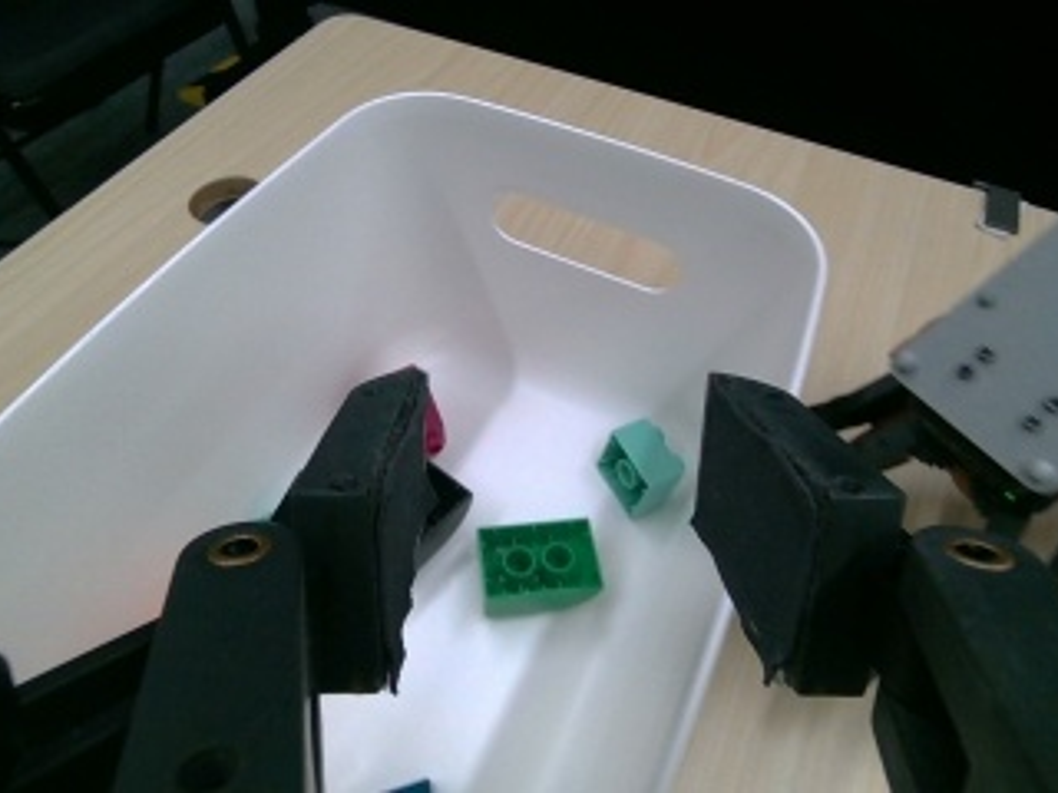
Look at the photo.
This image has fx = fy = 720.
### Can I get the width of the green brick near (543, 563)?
0.046 m

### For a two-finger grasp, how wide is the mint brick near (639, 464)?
0.032 m

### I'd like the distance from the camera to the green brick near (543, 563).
0.289 m

